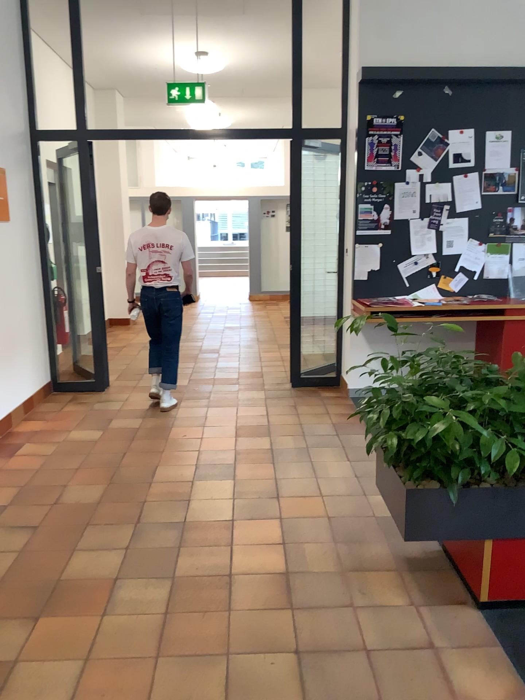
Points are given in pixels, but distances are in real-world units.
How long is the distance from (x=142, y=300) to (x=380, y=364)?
8.88 ft

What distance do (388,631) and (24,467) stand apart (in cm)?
254

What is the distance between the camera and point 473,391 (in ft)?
7.48

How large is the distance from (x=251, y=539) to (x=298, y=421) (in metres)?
1.73

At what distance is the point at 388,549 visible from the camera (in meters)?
2.74

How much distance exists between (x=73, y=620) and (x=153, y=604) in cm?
31

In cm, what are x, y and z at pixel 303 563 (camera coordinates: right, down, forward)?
(19, 100, 264)

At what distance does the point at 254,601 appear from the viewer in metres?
2.38

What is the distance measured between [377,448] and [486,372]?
0.65 meters

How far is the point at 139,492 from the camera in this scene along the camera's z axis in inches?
133

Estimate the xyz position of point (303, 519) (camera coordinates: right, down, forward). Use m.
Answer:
(0.22, 0.92, 3.04)

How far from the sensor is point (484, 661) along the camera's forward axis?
6.70 ft

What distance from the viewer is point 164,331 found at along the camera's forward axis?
15.8 feet

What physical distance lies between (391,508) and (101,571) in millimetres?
1311

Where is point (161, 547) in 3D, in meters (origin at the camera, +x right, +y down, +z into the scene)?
(-0.48, 0.98, 2.80)

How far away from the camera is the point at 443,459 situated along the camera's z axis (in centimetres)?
225

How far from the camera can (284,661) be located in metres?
2.06

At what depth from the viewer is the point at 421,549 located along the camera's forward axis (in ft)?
8.91
